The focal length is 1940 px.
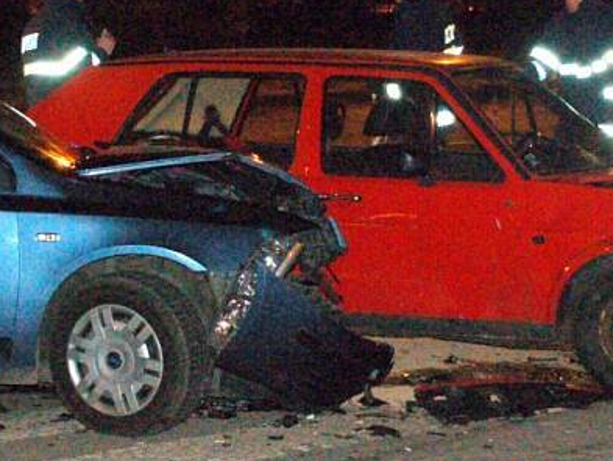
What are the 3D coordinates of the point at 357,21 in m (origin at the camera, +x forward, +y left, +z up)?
(40.97, -1.09, 4.42)

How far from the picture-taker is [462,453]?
25.1 ft

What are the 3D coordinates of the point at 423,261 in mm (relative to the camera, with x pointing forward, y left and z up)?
(9030, -544, -145)

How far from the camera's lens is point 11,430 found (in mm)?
8145

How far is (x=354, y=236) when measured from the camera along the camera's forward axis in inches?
360

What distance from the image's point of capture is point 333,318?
817 centimetres

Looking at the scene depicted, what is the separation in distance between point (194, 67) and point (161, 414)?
2.50 meters

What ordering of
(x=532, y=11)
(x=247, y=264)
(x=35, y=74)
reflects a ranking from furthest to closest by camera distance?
(x=532, y=11) → (x=35, y=74) → (x=247, y=264)

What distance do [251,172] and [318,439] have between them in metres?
1.29

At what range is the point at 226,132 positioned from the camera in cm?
973

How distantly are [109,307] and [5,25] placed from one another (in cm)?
2833

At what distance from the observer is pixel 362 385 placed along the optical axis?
324 inches

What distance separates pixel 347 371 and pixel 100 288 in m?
1.10

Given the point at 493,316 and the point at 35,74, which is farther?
the point at 35,74

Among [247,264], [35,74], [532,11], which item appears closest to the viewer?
[247,264]

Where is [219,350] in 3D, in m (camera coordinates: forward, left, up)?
(7.81, 0.35, -0.48)

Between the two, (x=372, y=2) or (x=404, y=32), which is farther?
(x=372, y=2)

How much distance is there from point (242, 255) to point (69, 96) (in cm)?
257

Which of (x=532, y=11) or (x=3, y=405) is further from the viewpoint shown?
(x=532, y=11)

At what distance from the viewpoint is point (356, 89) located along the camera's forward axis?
30.7 feet

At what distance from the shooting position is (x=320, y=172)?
9267 millimetres

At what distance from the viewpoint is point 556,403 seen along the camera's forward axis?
8587mm

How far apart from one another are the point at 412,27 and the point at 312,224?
4.39 metres
